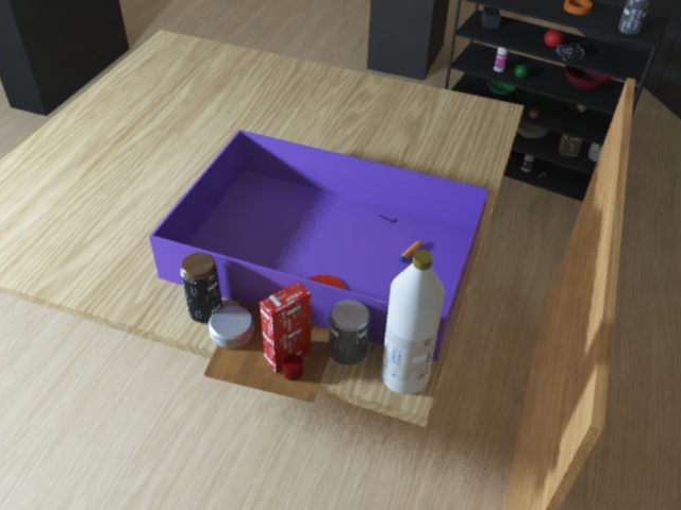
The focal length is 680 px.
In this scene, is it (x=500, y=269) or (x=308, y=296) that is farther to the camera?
(x=500, y=269)

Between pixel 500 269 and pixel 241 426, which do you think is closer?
pixel 241 426

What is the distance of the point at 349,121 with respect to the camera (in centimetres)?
186.4

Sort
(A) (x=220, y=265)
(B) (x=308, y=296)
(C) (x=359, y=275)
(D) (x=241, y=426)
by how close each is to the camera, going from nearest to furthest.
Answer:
(B) (x=308, y=296) → (A) (x=220, y=265) → (C) (x=359, y=275) → (D) (x=241, y=426)

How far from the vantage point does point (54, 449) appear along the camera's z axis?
212.7 centimetres

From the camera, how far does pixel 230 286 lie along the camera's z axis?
1359 mm

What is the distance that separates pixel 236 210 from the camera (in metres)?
1.58

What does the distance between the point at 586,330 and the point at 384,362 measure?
0.42m

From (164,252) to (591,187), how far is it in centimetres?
126.8

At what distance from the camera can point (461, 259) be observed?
1.48 m

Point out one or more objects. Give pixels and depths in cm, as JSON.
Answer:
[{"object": "can", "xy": [349, 332], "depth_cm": 120.3}, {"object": "cylinder", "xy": [293, 367], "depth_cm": 123.1}, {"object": "jar", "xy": [201, 286], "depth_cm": 126.3}, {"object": "box", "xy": [286, 324], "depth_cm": 119.0}]

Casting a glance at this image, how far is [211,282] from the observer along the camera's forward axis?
1270mm

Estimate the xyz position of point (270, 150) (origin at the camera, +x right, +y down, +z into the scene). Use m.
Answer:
(-0.165, -0.249, 1.615)

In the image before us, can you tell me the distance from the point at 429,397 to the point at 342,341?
189mm

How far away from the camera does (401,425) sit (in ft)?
7.26

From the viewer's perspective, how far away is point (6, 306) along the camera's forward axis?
2537mm

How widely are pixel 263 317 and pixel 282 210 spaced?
1.492 feet

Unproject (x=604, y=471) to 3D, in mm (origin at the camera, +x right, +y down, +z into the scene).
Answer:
(829, 679, 2110)
